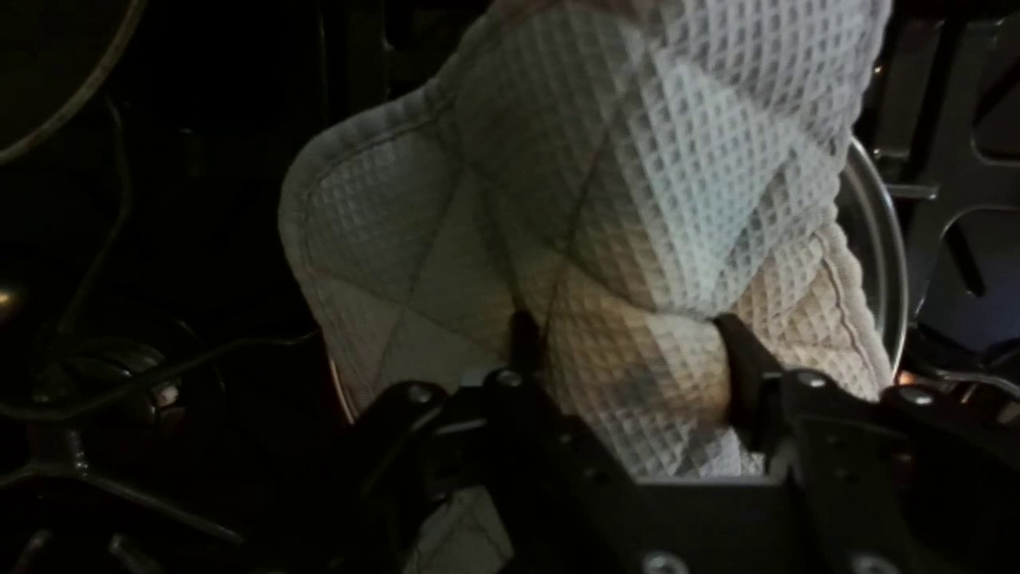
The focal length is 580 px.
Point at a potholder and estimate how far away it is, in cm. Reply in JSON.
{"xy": [621, 174], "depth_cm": 12.6}
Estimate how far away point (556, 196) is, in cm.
13.4
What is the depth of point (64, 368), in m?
0.26
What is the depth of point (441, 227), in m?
0.16
